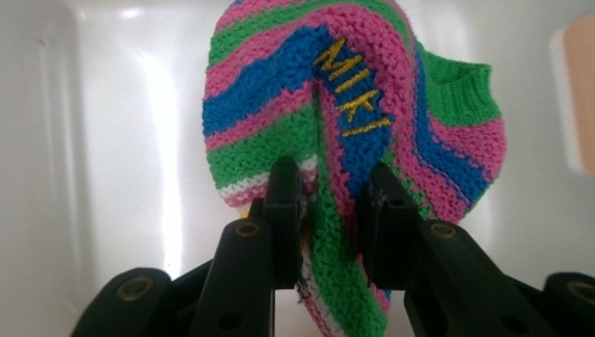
Of the two, pixel (x=164, y=79) and pixel (x=291, y=83), which one is farther back? -> pixel (x=164, y=79)
How far off is pixel (x=145, y=156) from whoever took this picture? (Unit: mm) Leave out the unit. -> 171
So how far away from us is pixel (x=215, y=202) in this picture? (Unit: mm) Leave out the unit. -> 174
Estimate how far from the lens pixel (x=141, y=166) is. (Unit: mm) Leave out the unit. -> 171
